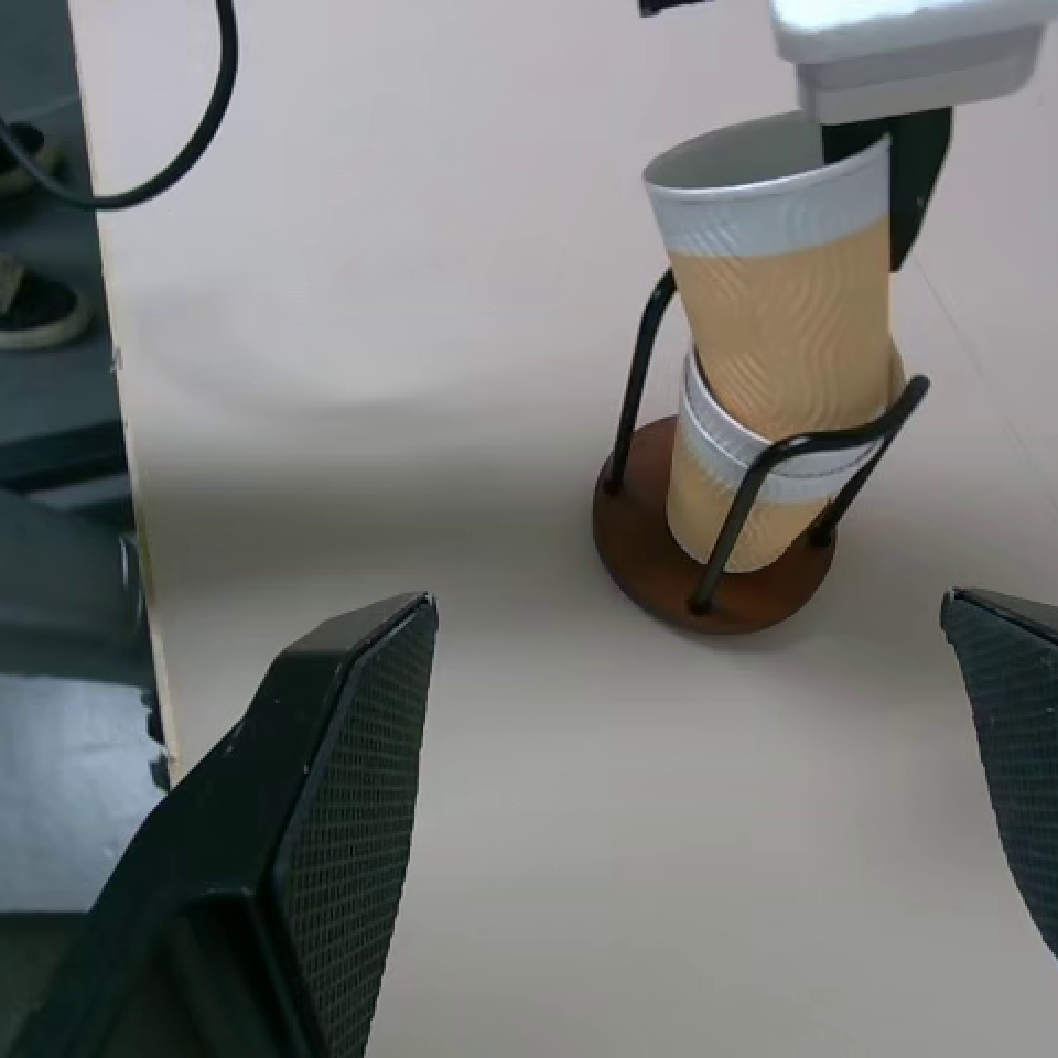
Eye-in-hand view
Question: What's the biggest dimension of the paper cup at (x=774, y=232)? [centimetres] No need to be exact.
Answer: 9 cm

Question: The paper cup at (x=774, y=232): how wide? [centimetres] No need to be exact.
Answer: 6 cm

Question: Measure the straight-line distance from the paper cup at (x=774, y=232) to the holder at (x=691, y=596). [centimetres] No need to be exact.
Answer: 16 cm

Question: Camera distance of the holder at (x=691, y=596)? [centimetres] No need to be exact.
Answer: 34 cm

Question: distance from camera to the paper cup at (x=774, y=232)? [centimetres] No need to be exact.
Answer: 22 cm

